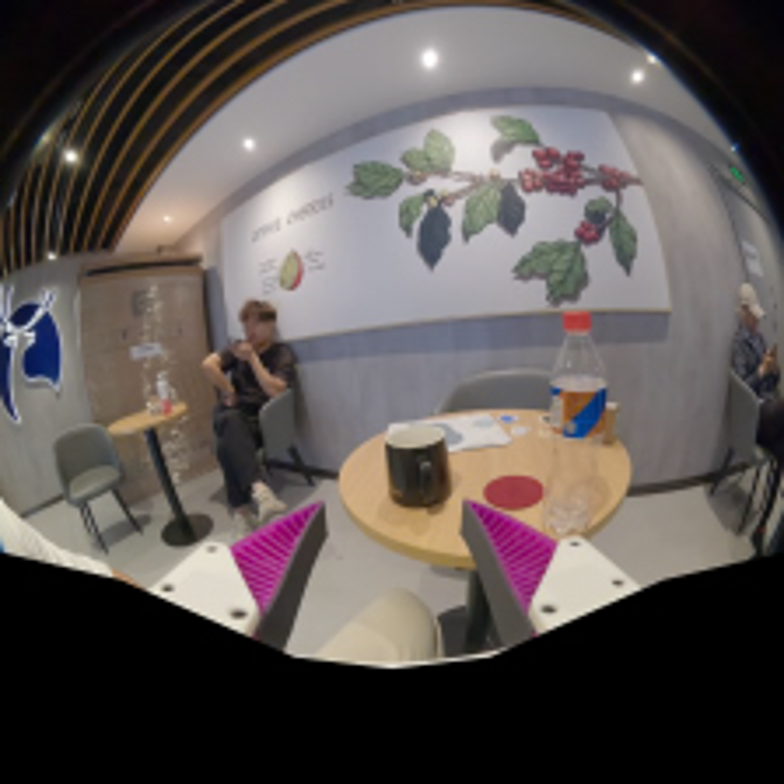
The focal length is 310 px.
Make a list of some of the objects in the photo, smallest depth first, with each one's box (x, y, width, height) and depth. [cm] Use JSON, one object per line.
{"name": "plastic bottle with red cap", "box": [546, 312, 60, 224], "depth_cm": 25.8}
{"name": "small round wooden table", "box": [340, 410, 290, 244], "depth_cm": 35.3}
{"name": "black mug", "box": [385, 427, 67, 81], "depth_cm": 41.0}
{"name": "red round coaster", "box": [483, 476, 59, 35], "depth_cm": 42.0}
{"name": "white printed paper", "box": [388, 413, 123, 39], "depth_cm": 69.1}
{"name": "gray chair", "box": [438, 368, 112, 45], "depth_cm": 120.5}
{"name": "botanical wall picture", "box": [346, 116, 298, 188], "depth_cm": 131.6}
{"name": "small round wooden table", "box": [108, 402, 106, 144], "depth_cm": 136.4}
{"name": "gray chair", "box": [256, 388, 56, 95], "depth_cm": 175.1}

